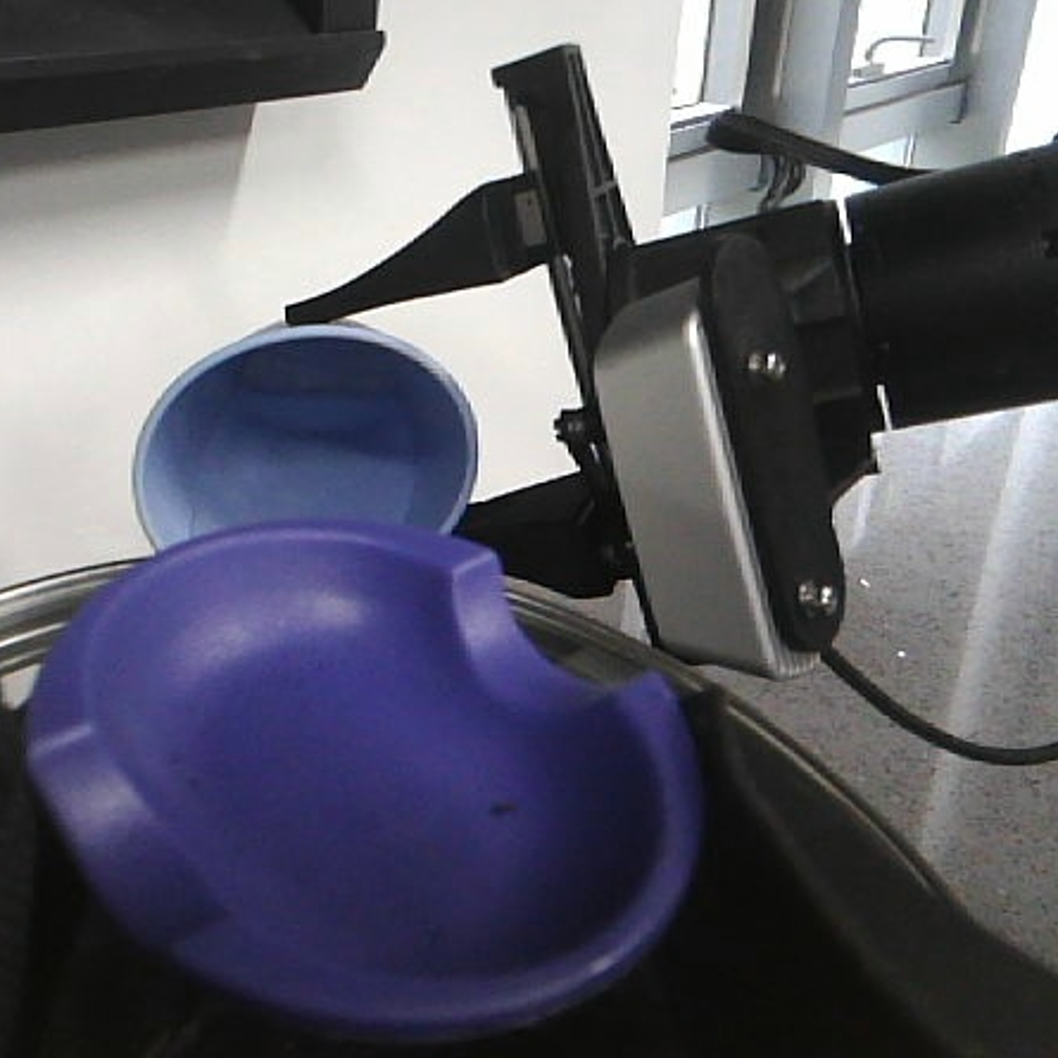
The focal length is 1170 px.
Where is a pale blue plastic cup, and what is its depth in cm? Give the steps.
Position in the image: (305, 422)
Endpoints: (138, 442), (473, 422)
Size in pixels = sqrt((473 - 138)^2 + (442 - 422)^2) = 336 px
Actual size: about 8.8 cm
Distance = focal length * actual size / size in pixels = 1170 * 8.8 / 336 = 30.6 cm
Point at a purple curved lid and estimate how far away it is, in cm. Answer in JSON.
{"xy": [319, 773], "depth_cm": 8.9}
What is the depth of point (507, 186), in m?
0.290
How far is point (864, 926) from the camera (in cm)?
6.2
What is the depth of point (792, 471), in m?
0.216
